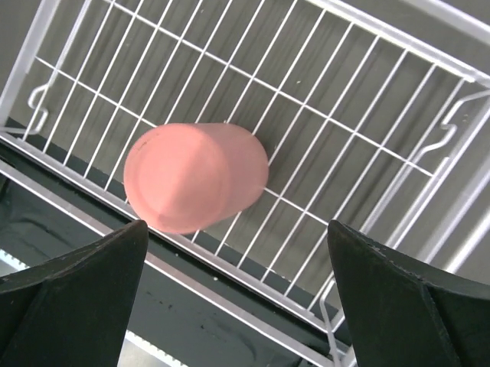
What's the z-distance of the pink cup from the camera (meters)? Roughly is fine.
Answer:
0.16 m
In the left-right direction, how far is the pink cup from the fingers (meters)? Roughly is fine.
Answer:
Left by 0.02 m
